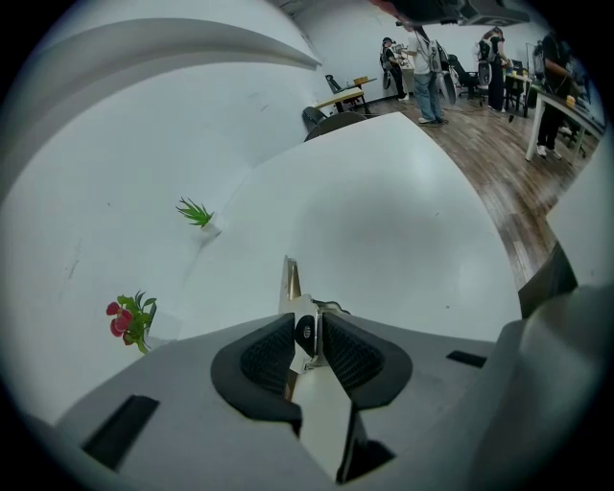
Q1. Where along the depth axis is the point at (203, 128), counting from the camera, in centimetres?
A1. The point at (203, 128) sits about 38 cm away.

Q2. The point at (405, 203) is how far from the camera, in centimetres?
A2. The depth is 15 cm.

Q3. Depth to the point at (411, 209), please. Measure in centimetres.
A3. That's 15 cm.

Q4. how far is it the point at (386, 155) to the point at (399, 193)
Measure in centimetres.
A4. Best guess: 11 cm.

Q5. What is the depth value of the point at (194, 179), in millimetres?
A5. That's 375 mm.

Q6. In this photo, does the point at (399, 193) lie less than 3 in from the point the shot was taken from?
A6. nope

